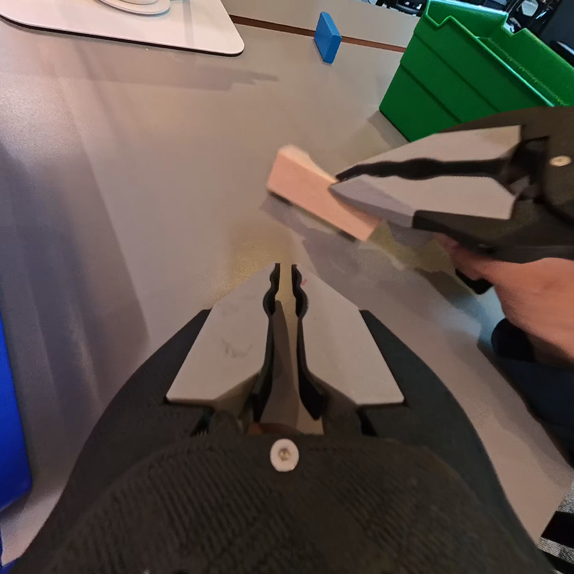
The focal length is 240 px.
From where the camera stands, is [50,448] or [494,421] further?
[494,421]

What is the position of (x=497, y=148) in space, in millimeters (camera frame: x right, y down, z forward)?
(114, -75, 131)

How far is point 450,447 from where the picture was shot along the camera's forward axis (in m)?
0.06

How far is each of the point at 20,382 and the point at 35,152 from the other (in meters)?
0.15

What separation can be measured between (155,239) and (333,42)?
1.213 feet

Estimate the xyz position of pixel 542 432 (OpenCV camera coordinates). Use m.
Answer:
(0.204, 0.116, 0.192)

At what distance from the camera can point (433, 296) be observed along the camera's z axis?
0.22 m

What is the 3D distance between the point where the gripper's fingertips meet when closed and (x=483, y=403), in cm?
18.9

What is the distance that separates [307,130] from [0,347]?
0.977 feet

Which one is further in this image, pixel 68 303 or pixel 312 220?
pixel 312 220

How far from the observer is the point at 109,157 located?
0.18 m

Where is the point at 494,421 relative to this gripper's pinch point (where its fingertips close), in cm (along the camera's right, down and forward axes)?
(15.8, 11.7, 3.0)

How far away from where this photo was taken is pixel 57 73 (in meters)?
0.20

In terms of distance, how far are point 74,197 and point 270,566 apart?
8.37 inches

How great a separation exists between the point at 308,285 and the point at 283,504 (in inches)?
3.09

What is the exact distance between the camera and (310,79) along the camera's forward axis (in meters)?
0.31

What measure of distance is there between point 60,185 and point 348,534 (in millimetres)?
230

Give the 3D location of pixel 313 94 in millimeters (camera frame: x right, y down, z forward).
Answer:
(33, -239, 299)

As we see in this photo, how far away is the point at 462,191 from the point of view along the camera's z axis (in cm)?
12.7

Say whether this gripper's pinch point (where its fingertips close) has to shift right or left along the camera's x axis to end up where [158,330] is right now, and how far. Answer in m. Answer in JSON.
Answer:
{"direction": "left", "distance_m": 0.076}

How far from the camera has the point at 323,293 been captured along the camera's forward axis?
10.5 cm

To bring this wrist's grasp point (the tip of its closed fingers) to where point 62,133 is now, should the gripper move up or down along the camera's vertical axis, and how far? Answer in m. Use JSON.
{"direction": "up", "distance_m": 0.099}

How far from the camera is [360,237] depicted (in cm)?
18.8

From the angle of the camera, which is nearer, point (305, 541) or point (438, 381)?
point (305, 541)

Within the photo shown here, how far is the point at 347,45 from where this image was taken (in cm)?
39.1

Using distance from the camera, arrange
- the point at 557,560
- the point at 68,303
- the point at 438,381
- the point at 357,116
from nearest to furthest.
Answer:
the point at 438,381, the point at 68,303, the point at 357,116, the point at 557,560

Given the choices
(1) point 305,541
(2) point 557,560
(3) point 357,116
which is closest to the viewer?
(1) point 305,541
